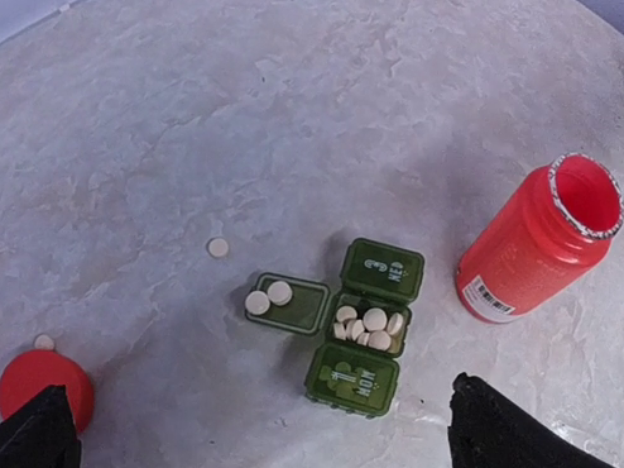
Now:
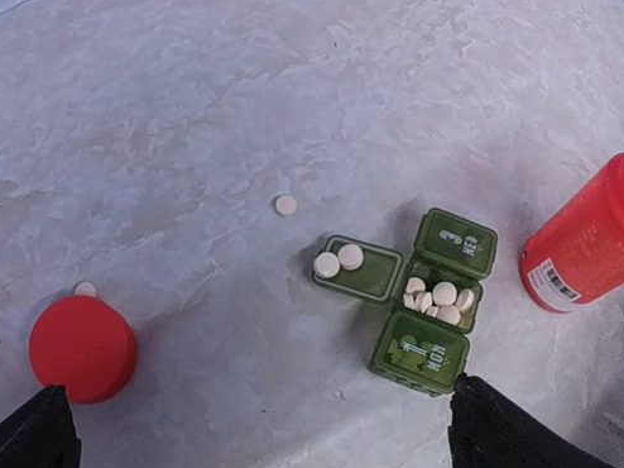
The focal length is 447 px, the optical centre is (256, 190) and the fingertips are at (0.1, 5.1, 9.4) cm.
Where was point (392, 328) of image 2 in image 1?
[320, 359]
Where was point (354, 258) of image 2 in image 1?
[283, 294]
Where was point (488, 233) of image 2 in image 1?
[414, 257]
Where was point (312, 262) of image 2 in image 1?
[244, 301]
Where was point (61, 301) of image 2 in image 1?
[22, 355]
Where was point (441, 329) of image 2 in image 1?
[370, 356]
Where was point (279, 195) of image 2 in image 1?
[212, 238]
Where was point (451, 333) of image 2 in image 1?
[380, 358]
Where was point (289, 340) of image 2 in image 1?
[230, 375]
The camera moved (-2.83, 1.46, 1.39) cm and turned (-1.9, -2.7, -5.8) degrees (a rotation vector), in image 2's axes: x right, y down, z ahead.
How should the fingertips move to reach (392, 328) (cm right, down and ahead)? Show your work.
Match in image 1: (320, 359)
Lens distortion: too large to triangulate
Depth: about 18.4 cm
Right of the camera: about 6.0 cm
Down from the camera: about 6.0 cm
Offset = (right, down, depth) - fingertips = (6.0, 6.0, 18.4) - (0.1, 5.1, 9.4) = (5.9, 0.9, 9.0) cm
Between the fingers? no
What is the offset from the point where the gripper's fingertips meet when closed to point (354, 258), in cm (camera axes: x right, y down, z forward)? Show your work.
Match in image 1: (283, 294)
Lens distortion: small
Without the rotation = (283, 294) rotated by (1.9, 2.7, 5.8) degrees = (294, 282)
Disparity in x = 294 - 354 = -60 px
Pixels from centre = 294 - 256 = 38 px
Depth = (focal length * move right - pixels from centre * move ahead) / disparity = (447 * (-2.83) - 38 * 1.39) / (-60) = (-1265.01 - 52.82) / (-60) = -1317.83 / (-60) = 22.0 cm
Right of the camera = (x - centre x) * depth / focal length = (354 - 256) * 22.0 / 447 = 4.8 cm
Down from the camera = (y - centre y) * depth / focal length = (258 - 190) * 22.0 / 447 = 3.3 cm
Offset = (right, down, depth) - fingertips = (4.8, 3.3, 22.0) - (0.1, 5.1, 9.4) = (4.7, -1.8, 12.6) cm
Between the fingers? no
